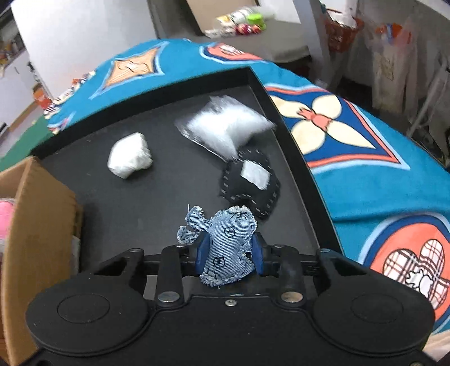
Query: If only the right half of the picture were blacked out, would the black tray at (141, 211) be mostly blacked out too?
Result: no
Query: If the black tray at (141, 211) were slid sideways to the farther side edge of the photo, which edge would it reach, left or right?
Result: right
